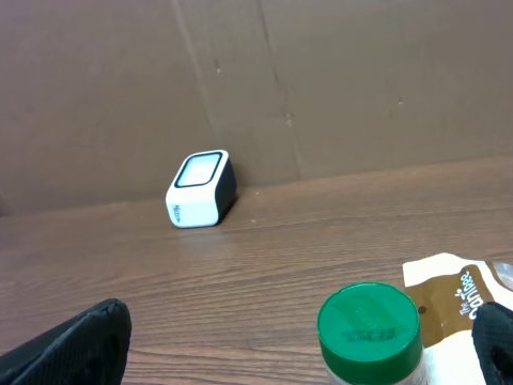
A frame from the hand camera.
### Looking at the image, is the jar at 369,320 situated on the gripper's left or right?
Right

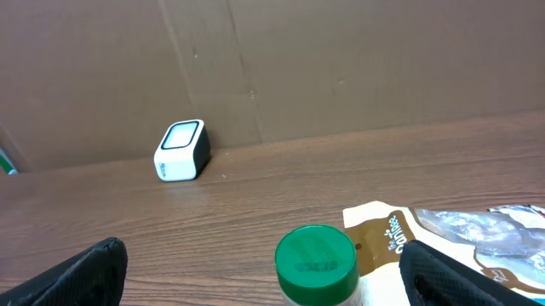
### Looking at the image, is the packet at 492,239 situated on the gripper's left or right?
Right

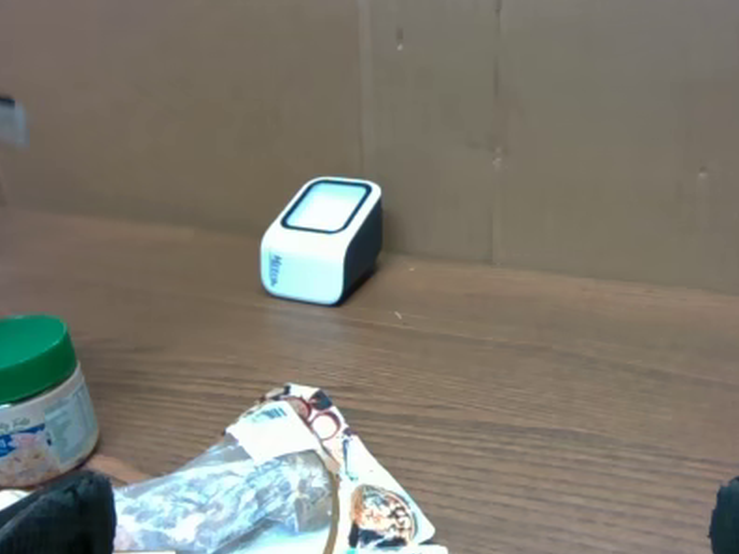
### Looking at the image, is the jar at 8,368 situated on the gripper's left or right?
Left

